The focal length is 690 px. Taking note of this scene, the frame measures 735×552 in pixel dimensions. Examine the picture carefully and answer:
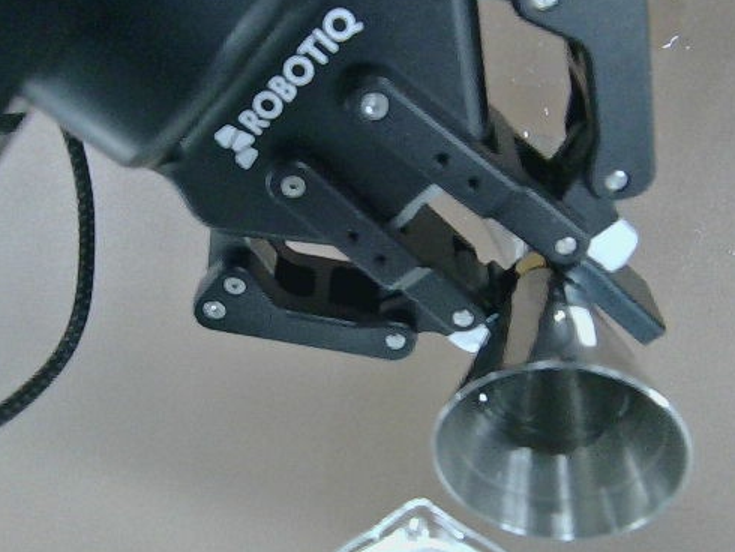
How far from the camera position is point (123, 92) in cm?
12.0

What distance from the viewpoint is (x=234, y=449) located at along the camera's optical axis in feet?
1.667

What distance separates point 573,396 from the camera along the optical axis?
6.24 inches

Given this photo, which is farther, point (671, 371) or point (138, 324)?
point (138, 324)

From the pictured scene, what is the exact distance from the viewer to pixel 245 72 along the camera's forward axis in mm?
136

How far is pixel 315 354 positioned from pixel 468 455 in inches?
12.59

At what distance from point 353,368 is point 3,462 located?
0.323m

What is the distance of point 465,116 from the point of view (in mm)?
144

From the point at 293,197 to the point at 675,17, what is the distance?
28.6 cm

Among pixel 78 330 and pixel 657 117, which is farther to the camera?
pixel 657 117

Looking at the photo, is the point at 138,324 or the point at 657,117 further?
the point at 138,324

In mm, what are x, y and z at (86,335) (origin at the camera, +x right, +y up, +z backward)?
(-205, -43, -500)

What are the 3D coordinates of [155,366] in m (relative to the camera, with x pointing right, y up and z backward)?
(-0.153, -0.066, -0.497)

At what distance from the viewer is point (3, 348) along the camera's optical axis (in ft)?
1.709

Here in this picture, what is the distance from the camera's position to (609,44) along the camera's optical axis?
13.2 cm

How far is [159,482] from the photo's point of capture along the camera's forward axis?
1.758ft

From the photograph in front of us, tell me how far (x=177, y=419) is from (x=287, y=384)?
3.76 inches

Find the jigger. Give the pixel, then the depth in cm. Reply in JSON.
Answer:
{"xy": [564, 437], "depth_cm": 16.0}
